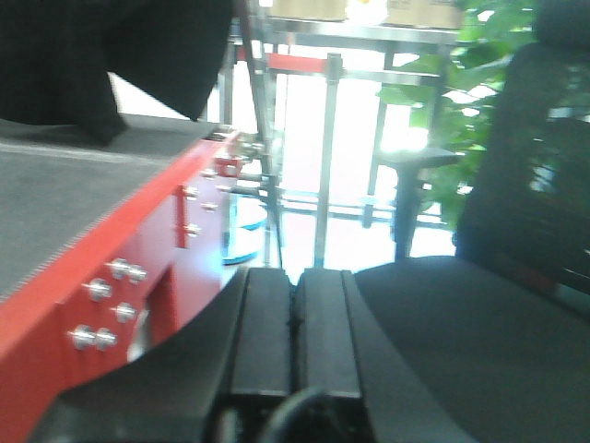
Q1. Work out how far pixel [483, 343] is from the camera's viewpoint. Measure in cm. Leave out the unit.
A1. 74.1

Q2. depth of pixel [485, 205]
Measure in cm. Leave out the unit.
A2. 102.2

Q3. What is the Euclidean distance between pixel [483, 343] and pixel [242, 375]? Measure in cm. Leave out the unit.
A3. 76.6

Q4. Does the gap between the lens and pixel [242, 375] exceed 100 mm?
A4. no

